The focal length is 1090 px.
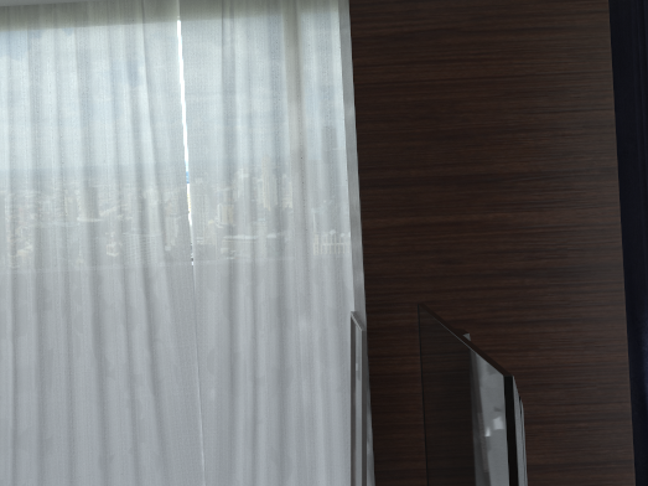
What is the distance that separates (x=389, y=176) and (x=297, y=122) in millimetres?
1716

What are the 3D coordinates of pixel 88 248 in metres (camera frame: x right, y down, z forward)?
(-1.09, 0.03, 5.02)

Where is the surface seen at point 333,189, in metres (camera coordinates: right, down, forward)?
(0.04, -0.25, 5.02)

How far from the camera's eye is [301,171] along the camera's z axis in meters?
5.05

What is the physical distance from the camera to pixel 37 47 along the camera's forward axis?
194 inches

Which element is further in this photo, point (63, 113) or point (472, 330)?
point (63, 113)

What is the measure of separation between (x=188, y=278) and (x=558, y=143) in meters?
2.18

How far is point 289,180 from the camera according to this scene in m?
5.08

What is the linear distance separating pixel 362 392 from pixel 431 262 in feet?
1.49

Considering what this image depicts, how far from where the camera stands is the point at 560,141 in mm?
3408

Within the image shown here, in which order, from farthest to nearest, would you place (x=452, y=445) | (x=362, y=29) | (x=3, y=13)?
(x=3, y=13) → (x=362, y=29) → (x=452, y=445)

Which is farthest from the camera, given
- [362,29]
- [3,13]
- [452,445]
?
[3,13]

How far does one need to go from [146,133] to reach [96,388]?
1.21m

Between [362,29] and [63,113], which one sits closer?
[362,29]

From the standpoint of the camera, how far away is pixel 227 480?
5103 mm

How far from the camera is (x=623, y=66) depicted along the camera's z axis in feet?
16.7

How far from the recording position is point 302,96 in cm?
504

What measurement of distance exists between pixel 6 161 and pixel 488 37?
2.60 meters

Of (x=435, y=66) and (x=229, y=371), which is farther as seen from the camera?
(x=229, y=371)

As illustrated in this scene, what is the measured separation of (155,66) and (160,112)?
215 mm

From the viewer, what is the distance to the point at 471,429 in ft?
8.22

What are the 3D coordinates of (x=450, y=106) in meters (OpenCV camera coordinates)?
(0.39, -0.42, 3.39)

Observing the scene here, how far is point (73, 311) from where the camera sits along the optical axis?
5.05 metres
